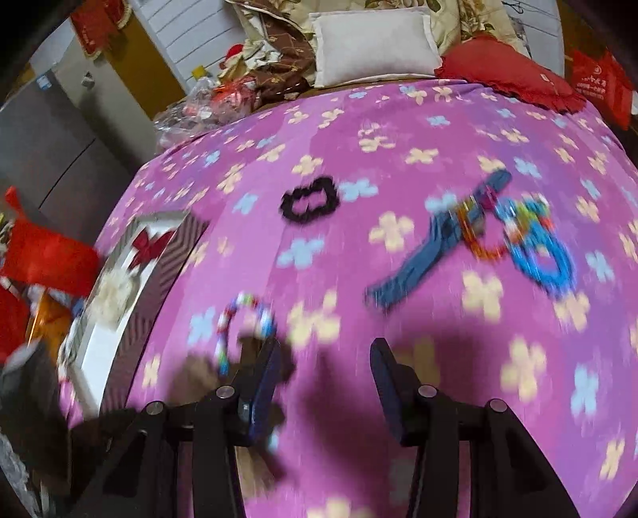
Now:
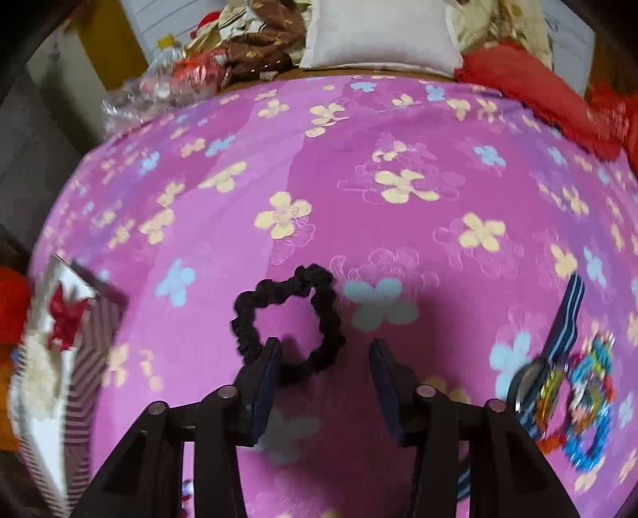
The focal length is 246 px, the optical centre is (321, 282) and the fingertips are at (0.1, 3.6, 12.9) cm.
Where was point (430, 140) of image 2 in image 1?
[396, 119]
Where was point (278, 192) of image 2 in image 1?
[304, 155]
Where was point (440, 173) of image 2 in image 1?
[398, 135]
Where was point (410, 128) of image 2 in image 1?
[383, 114]
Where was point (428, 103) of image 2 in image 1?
[394, 97]
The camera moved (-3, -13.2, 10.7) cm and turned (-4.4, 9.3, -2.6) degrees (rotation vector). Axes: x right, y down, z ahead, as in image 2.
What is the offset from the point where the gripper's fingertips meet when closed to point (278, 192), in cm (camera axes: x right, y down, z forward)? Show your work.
Same point in image 1: (304, 155)
Lens distortion: too large to triangulate
Depth ≈ 18.7 cm
Right of the camera ≈ -3.4 cm
Down from the camera ≈ -7.2 cm
Offset = (right, down, depth) - fingertips = (-3.4, -7.2, 18.7) - (0.1, 3.6, 12.9) = (-3.5, -10.8, 5.8) cm
Is that point where the fingertips would close? no
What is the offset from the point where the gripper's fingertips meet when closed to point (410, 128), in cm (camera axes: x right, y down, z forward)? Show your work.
Same point in image 1: (383, 114)
Lens distortion: too large to triangulate
Depth ≈ 20.4 cm
Right of the camera ≈ 9.2 cm
Down from the camera ≈ -15.8 cm
Offset = (right, down, depth) - fingertips = (9.2, -15.8, 20.4) - (0.1, 3.6, 12.9) = (9.1, -19.4, 7.5) cm
Is that point where the fingertips would close? no
